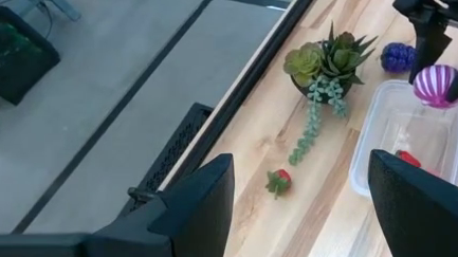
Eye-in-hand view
If this image were rotated 180 degrees, on which side of the pink ball would the succulent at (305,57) be, right or left?
(a) left
(b) right
-> (b) right
If this photo is mirrored horizontally, which side of the pink ball will the succulent be on, left or right?
(a) right
(b) left
-> (a) right
